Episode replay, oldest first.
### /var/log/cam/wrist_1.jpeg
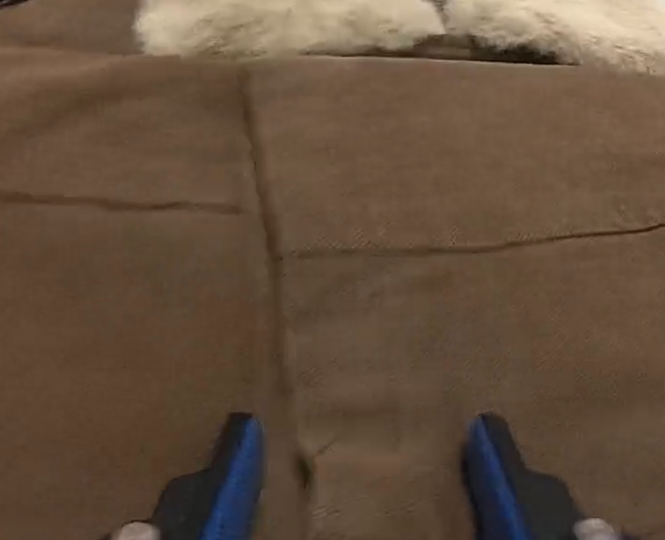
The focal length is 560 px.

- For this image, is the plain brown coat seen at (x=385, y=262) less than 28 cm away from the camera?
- Yep
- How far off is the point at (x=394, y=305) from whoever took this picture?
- Roughly 13.3 cm
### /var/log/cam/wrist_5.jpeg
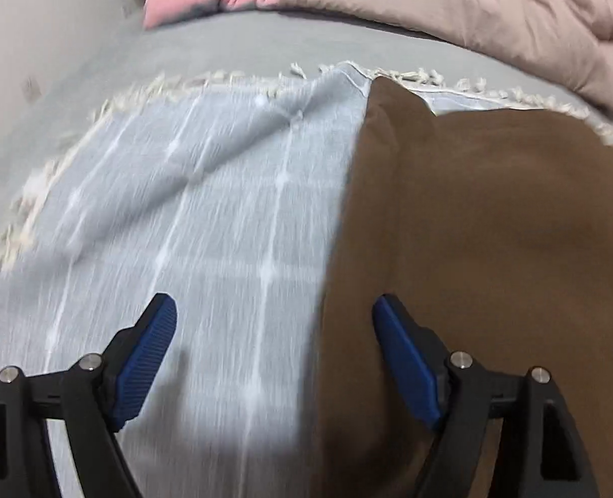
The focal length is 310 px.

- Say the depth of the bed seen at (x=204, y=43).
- Roughly 37.3 cm
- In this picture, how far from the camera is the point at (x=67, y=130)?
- Roughly 25.4 cm
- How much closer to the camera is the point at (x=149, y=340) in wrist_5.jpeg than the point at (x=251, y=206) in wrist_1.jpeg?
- 6.3 cm
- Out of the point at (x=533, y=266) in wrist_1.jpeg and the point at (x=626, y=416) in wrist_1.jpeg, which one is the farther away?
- The point at (x=533, y=266) in wrist_1.jpeg
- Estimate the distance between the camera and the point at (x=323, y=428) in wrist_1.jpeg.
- Roughly 11.7 cm
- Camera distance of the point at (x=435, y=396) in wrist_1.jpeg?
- Roughly 12.0 cm
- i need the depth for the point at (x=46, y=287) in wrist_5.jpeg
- Roughly 15.6 cm
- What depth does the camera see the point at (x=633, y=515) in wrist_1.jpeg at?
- Roughly 10.2 cm
